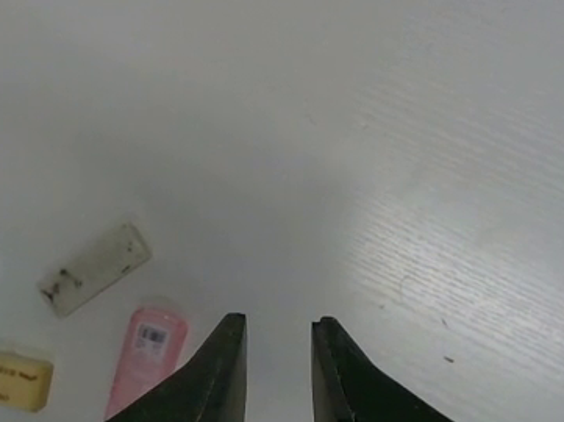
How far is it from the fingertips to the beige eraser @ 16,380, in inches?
7.9 in.
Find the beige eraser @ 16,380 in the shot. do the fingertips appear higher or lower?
Higher.
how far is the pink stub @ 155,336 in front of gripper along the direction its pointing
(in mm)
75 mm.
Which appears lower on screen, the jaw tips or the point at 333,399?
The point at 333,399.
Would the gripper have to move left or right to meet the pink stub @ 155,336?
Left.
